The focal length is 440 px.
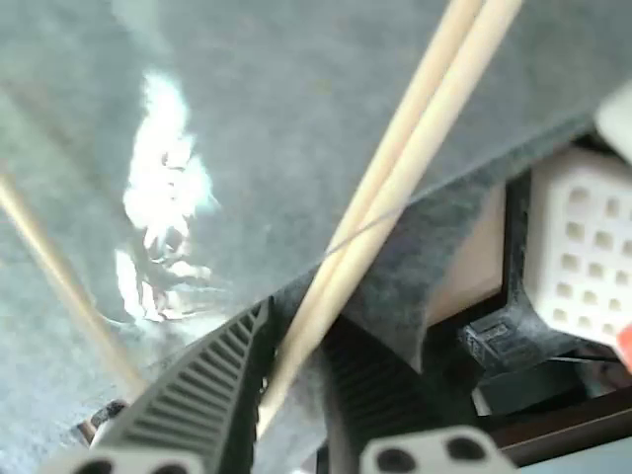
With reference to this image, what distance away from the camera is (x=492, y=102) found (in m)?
0.113

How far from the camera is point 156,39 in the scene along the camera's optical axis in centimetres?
12.3

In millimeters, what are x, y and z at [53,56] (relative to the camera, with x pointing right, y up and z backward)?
(-77, 54, -132)

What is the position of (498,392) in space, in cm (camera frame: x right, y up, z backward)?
(7.5, -6.2, -18.2)

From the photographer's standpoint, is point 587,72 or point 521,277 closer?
point 587,72

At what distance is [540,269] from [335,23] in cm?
9.6

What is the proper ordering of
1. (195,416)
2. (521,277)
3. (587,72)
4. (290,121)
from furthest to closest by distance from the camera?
1. (521,277)
2. (290,121)
3. (587,72)
4. (195,416)

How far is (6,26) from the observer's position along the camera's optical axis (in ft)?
0.418

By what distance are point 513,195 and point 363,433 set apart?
0.284ft

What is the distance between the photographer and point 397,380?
9.4cm

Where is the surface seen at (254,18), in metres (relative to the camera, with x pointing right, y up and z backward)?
(-0.015, 0.056, -0.114)

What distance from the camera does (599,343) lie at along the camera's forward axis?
15.9 centimetres

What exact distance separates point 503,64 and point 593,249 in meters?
0.064

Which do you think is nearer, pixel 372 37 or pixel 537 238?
pixel 372 37

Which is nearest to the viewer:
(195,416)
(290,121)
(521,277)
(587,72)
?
(195,416)

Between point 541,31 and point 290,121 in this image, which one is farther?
point 290,121

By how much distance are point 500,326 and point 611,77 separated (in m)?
0.090

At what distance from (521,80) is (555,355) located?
0.107m

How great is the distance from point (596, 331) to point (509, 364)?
0.035 meters

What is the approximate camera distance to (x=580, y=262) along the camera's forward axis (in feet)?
0.447

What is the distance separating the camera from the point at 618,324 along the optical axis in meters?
0.146

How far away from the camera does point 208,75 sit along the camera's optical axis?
0.126m

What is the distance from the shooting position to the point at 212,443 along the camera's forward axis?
0.267 feet
